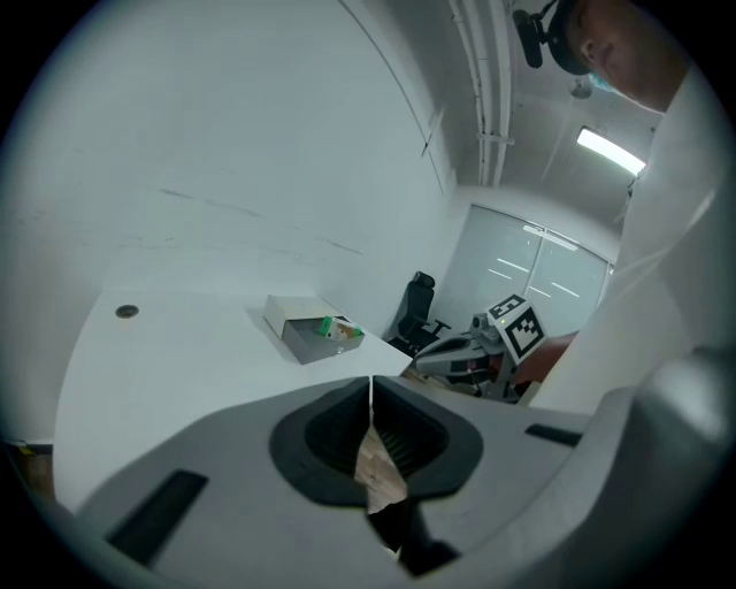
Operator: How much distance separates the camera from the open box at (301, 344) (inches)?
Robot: 15.4 inches
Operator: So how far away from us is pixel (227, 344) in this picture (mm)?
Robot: 326 millimeters
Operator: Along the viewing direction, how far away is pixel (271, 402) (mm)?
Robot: 68 millimeters
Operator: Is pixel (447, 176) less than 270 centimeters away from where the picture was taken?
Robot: yes
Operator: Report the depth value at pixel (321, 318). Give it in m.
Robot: 0.539 meters
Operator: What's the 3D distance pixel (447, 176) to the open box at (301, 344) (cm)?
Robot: 233.0 centimeters
